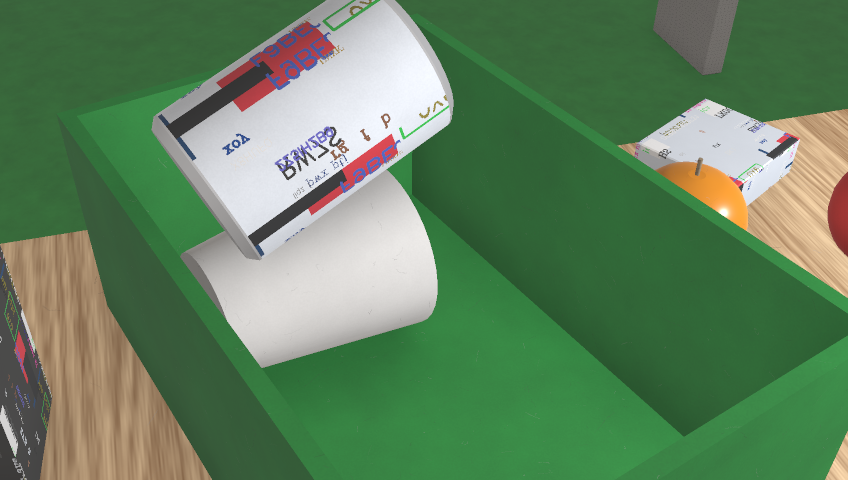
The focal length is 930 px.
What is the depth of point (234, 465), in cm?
36.2
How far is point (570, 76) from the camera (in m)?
2.403
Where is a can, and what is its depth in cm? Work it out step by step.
Pixel: (307, 119)
Opposite edges: (198, 194), (422, 33)
Span in the image = √((422 − 198)² + (194 − 33)²) = 276 px
Physical span ≈ 11.0 cm
Distance from the camera = focal length × physical span ÷ span in the image = 930 × 11.0 ÷ 276 = 37.1 cm
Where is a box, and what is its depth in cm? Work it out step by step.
Pixel: (723, 146)
Opposite edges: (661, 127), (785, 174)
Span in the image = √((785 − 661)² + (174 − 127)²) = 133 px
Physical span ≈ 8.5 cm
Distance from the camera = focal length × physical span ÷ span in the image = 930 × 8.5 ÷ 133 = 59.4 cm
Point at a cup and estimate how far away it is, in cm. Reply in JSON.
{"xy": [326, 277], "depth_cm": 41.8}
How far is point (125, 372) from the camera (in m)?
0.464
